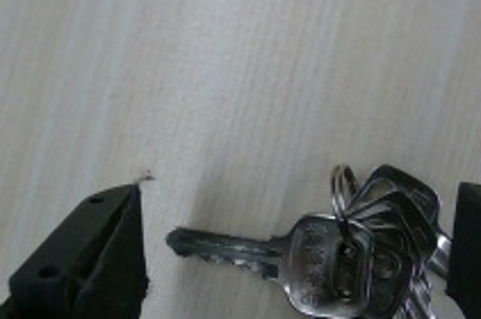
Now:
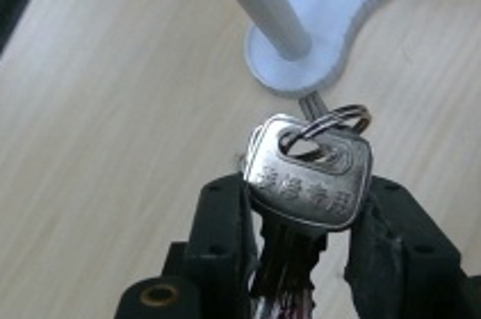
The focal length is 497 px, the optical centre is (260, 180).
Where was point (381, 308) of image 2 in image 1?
on the gripper
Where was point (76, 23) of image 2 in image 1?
out of view
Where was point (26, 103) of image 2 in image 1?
out of view
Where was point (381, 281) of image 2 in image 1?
on the gripper
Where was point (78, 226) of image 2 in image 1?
out of view
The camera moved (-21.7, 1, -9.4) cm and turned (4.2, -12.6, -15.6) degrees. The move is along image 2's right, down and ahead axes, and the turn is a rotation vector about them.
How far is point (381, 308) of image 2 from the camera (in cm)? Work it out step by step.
In image 1: it moves with the camera, so can't triangulate
Depth ≈ 8.4 cm
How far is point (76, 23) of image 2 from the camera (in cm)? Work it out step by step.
In image 1: out of view, so can't triangulate
Depth ≈ 34.8 cm
